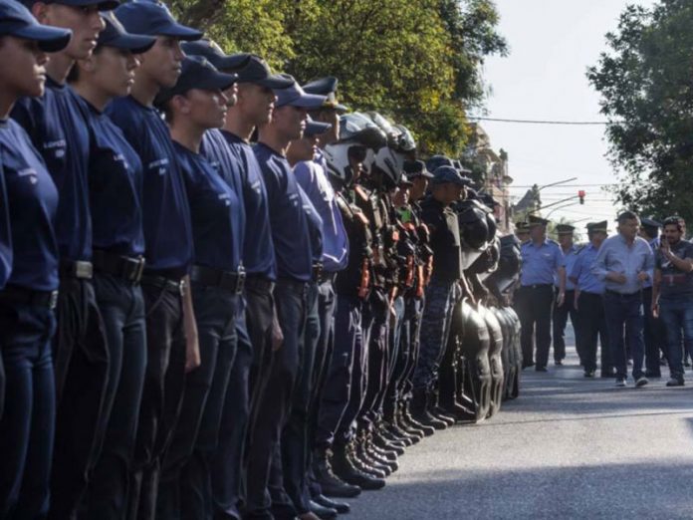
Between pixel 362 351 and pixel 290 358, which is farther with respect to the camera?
pixel 362 351

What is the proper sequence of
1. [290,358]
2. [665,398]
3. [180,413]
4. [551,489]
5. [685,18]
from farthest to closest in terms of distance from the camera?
1. [685,18]
2. [665,398]
3. [551,489]
4. [290,358]
5. [180,413]

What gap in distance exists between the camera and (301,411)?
345 inches

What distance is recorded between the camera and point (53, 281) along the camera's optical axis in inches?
203

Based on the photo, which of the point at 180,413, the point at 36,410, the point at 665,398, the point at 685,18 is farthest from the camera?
the point at 685,18

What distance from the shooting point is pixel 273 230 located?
823 cm

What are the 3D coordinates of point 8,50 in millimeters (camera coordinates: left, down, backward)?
(904, -561, -5035)

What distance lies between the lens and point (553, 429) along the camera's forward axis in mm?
14305

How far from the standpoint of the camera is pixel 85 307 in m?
5.52

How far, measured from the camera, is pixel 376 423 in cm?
1197

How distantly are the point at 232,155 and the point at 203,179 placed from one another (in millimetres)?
598

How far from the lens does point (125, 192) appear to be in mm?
5891

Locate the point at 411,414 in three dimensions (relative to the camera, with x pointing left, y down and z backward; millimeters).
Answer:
(-493, 1171, -14234)

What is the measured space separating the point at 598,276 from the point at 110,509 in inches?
624

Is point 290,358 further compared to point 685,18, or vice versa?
point 685,18

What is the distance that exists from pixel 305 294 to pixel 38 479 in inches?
130

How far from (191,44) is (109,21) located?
1.57m

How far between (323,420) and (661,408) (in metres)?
7.26

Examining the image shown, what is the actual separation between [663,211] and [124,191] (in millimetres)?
57450

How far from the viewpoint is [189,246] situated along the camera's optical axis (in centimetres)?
648

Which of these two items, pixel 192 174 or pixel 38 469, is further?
pixel 192 174

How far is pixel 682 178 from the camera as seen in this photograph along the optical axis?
62000 mm

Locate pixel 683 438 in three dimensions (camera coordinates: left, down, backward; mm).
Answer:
(-2385, 1265, -13320)
